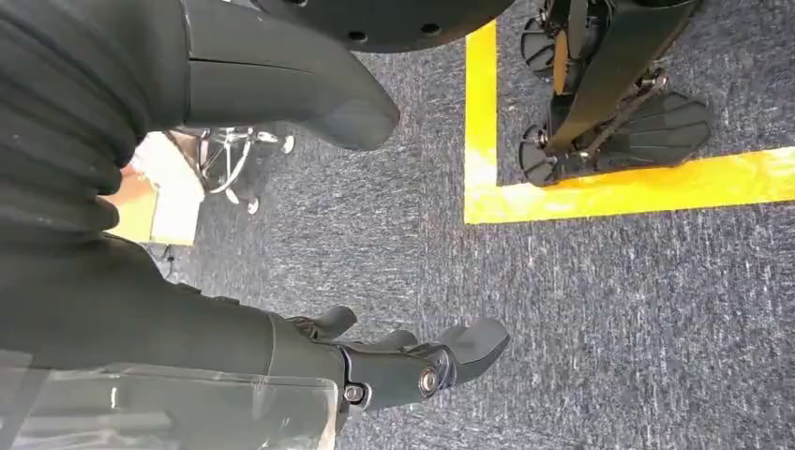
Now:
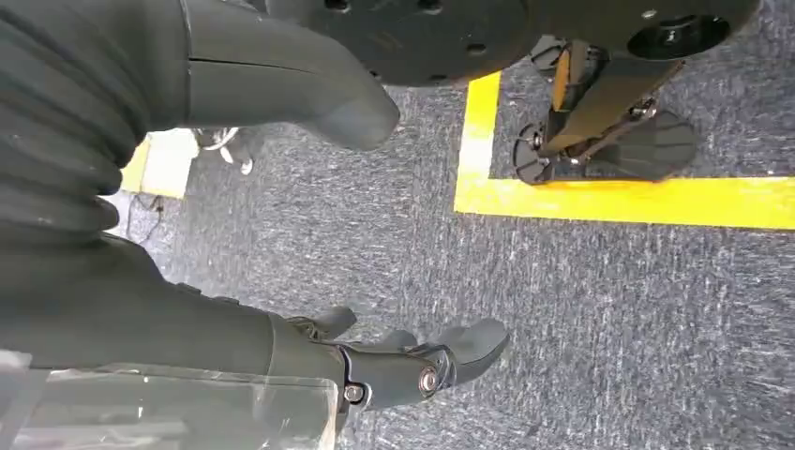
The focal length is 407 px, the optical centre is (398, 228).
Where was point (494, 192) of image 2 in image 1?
[504, 199]
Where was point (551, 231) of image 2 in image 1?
[569, 231]
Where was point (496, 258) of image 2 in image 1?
[514, 267]
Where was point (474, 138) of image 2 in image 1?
[477, 149]
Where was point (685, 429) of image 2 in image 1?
[751, 433]
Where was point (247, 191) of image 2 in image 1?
[254, 230]
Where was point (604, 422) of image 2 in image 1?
[656, 433]
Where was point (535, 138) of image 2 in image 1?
[540, 136]
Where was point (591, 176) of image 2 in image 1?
[603, 169]
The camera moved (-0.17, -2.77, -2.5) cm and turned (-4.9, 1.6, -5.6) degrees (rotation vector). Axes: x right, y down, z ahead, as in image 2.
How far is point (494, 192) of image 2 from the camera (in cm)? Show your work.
Match in image 1: (504, 199)
Lens distortion: small
Without the rotation = (504, 199) rotated by (4.9, -1.6, 5.6) degrees = (497, 174)
Disparity in y = 174 - 192 = -18 px
Pixels from centre = 174 - 228 = -54 px
Depth = (focal length * move down - pixels from centre * move ahead) / disparity = (407 * (-2.77) - (-54) * (-2.5)) / (-18) = (-1127.39 - 135) / (-18) = -1262.39 / (-18) = 70.1 cm
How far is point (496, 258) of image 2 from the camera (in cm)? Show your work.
Match in image 1: (514, 267)
Lens distortion: small
Without the rotation = (514, 267) rotated by (4.9, -1.6, 5.6) degrees = (499, 242)
Disparity in y = 242 - 258 = -16 px
Pixels from centre = 242 - 228 = 14 px
Depth = (focal length * move down - pixels from centre * move ahead) / disparity = (407 * (-2.77) - 14 * (-2.5)) / (-16) = (-1127.39 - (-35)) / (-16) = -1092.39 / (-16) = 68.3 cm
